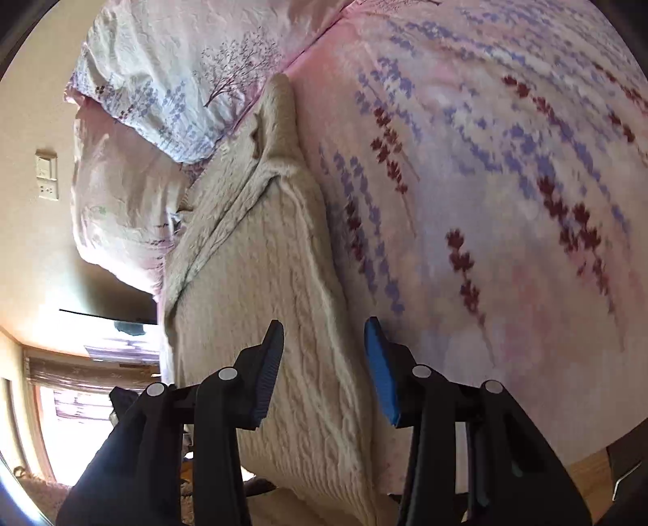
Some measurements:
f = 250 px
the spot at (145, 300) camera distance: 893 mm
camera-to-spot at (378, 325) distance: 106 mm
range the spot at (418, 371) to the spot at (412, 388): 7 mm
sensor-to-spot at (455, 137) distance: 102 mm
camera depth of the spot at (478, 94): 92 mm
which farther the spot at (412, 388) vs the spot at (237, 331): The spot at (237, 331)
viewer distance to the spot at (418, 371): 75 mm
